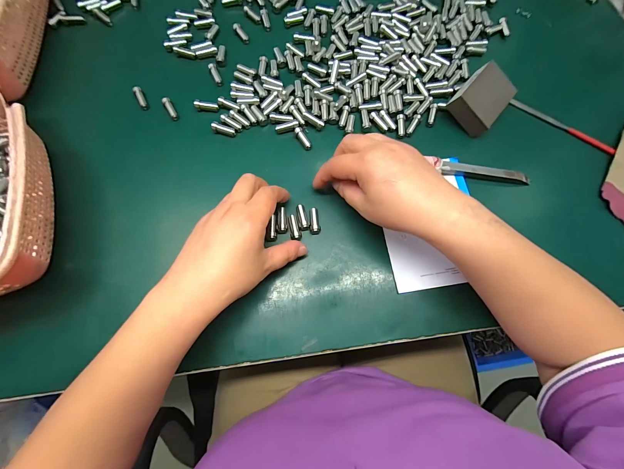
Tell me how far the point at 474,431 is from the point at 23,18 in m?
0.60

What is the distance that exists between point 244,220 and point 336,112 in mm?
192

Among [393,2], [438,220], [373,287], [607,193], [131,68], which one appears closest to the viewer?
[438,220]

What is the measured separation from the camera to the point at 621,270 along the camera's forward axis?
322 millimetres

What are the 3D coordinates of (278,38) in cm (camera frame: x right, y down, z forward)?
(-4.5, -25.9, 38.6)

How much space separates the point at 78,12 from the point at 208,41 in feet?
0.60

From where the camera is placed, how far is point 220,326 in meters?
0.27

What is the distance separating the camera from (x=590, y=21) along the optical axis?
420 mm

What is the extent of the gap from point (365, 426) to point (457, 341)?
1.041 feet

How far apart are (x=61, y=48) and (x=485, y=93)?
52.7 cm

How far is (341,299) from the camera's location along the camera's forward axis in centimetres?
28.8

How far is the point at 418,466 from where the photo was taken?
0.650 ft

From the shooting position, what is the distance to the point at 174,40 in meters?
0.37

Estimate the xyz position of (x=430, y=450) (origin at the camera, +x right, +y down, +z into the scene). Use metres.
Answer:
(0.082, 0.150, 0.203)

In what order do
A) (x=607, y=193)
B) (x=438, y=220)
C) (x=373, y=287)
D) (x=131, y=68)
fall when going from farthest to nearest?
(x=131, y=68) → (x=607, y=193) → (x=373, y=287) → (x=438, y=220)

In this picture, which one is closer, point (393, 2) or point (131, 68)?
point (131, 68)

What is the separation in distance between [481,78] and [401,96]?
0.09 m

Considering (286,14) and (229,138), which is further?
(286,14)

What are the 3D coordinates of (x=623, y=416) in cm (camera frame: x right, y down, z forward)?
(19.9, 11.6, 18.7)

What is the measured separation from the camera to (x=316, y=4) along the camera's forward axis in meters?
0.40

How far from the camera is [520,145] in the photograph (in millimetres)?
379

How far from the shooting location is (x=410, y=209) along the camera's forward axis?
0.762ft

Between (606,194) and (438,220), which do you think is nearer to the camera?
(438,220)
